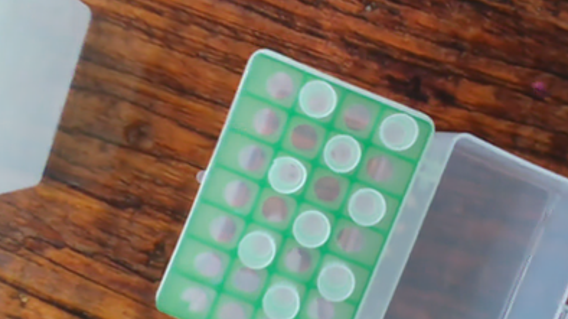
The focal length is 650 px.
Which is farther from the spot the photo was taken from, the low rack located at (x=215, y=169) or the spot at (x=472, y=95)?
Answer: The spot at (x=472, y=95)
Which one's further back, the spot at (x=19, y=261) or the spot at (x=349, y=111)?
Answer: The spot at (x=19, y=261)
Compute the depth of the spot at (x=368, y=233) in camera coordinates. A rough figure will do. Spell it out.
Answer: Twenty-seven centimetres
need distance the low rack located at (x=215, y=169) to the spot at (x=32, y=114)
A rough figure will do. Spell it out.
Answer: Fifteen centimetres
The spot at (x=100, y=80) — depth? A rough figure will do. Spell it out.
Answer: Forty-two centimetres
